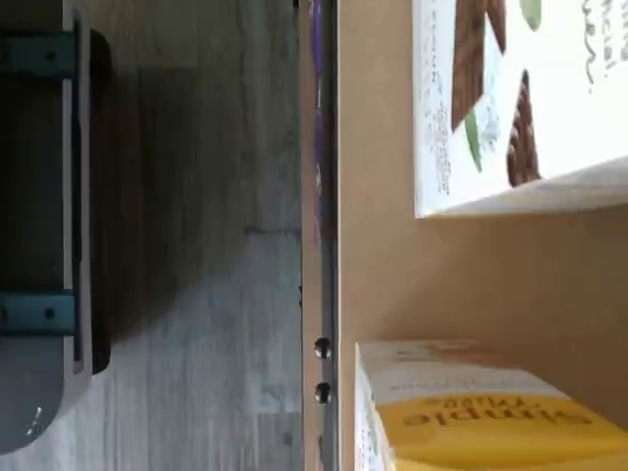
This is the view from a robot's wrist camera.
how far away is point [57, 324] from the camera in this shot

Close to 608 mm.

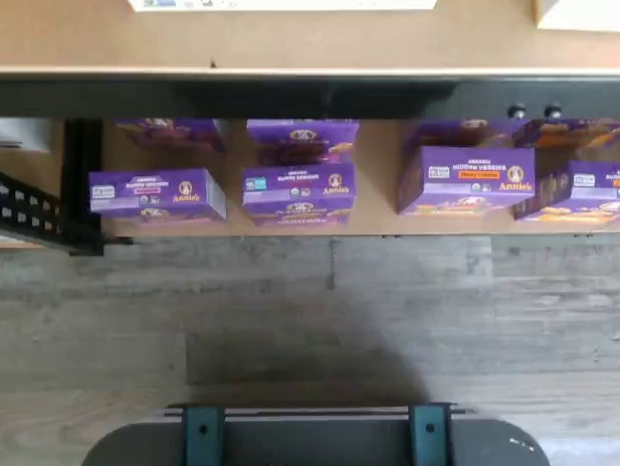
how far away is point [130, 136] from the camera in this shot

Close to 893 mm.

